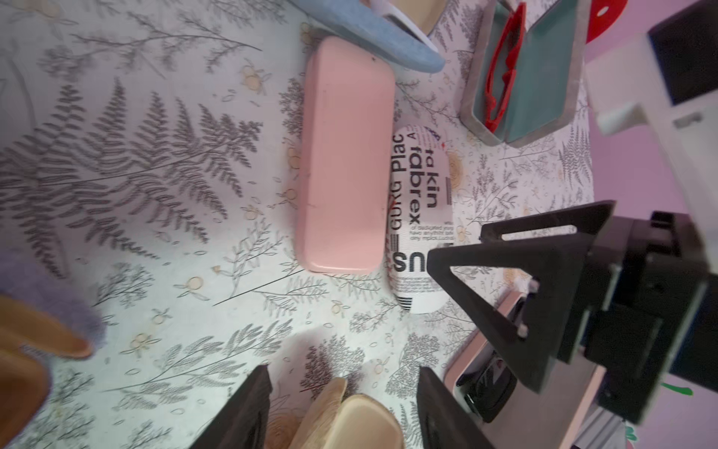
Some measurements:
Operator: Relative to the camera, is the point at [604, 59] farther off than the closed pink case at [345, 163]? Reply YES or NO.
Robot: NO
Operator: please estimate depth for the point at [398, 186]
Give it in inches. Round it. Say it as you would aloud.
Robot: eight inches
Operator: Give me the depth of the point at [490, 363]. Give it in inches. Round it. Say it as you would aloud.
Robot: eleven inches
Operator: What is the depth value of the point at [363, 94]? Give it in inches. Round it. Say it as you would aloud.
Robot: eight inches
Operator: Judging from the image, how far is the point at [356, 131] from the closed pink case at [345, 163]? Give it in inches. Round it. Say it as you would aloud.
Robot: one inch
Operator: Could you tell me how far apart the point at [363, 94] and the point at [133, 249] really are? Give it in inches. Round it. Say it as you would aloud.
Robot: seven inches
